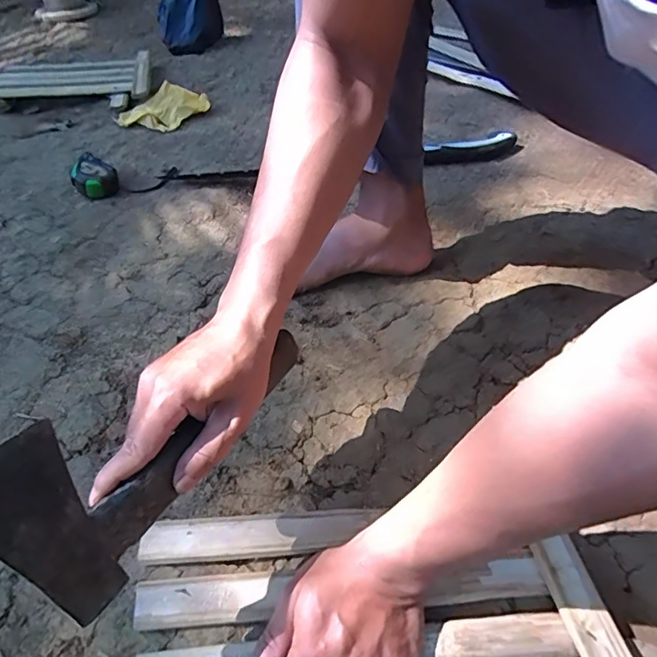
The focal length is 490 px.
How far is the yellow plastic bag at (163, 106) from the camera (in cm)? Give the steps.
Endpoints: (116, 121), (211, 104)
Real size ≈ 19.9 cm
Size in the image = √((211 - 116)² + (121 - 104)²) = 97 px
Distance from the camera = focal length × real size / size in the image = 490 × 19.9 / 97 = 100.5 cm
